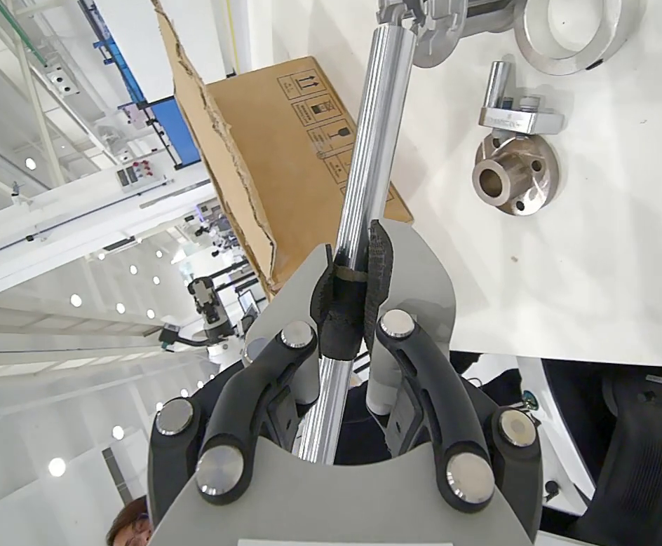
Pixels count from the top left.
The pin at pixel 517,117 appears at a camera distance of 15.4 cm.
The distance from the camera to point 302,174 is 31.4 cm.
The estimated depth of point 558,86 from the camera is 14.6 cm.
The camera is separated from point 452,248 by 29.3 cm.
